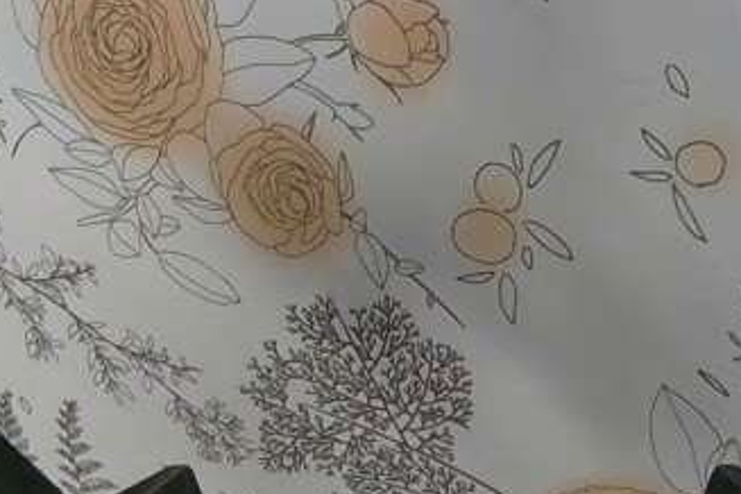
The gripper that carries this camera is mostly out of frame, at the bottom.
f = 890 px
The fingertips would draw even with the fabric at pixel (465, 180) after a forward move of 5 centimeters.
